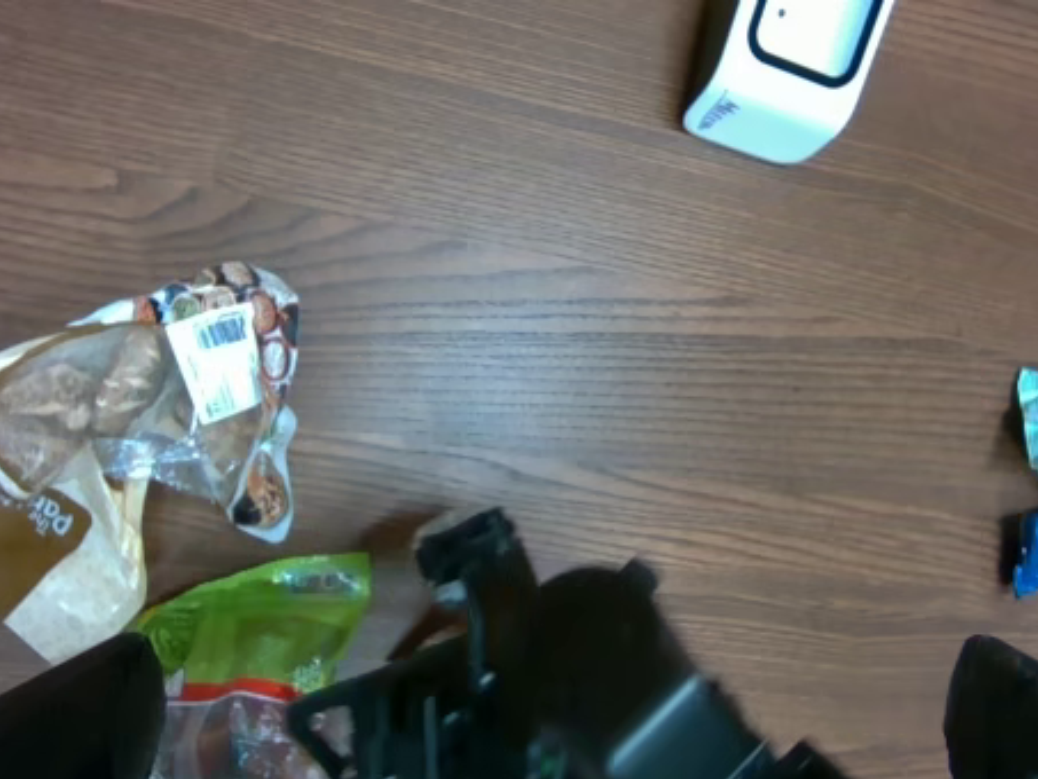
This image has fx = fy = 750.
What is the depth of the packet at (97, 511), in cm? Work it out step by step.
Physical span ≈ 13.5 cm
Opposite edges: (34, 339), (134, 613)
Apparent span = √((134 − 34)² + (613 − 339)²) = 292 px
Depth = focal length × physical span ÷ apparent span = 750 × 13.5 ÷ 292 = 34.7 cm
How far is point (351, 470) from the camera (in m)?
0.415
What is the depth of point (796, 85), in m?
0.421
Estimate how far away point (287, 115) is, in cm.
41.1
